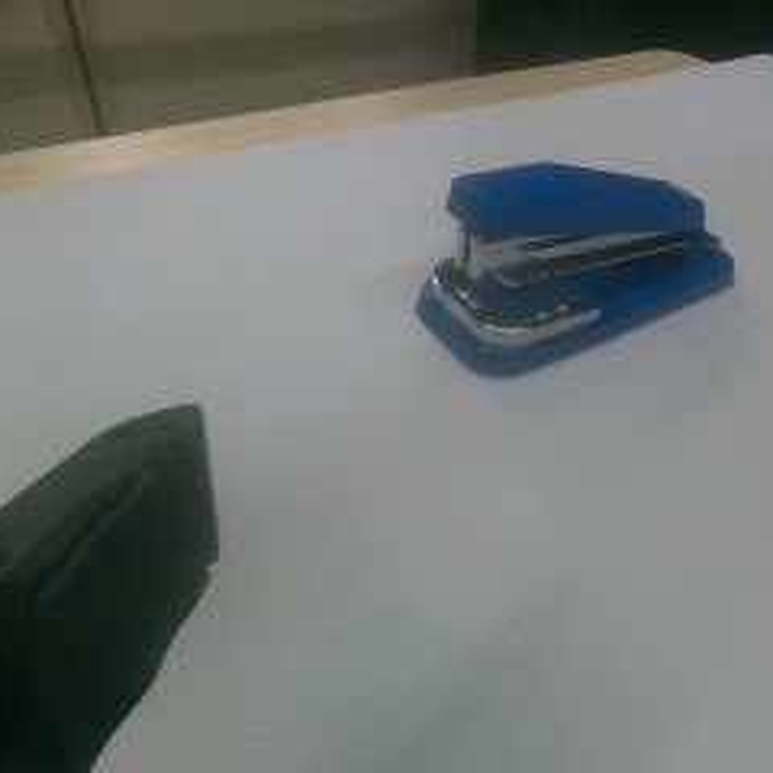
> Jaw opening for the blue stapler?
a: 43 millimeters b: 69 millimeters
b
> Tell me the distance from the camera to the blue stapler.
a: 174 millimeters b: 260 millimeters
b
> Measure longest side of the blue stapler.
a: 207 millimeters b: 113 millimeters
b
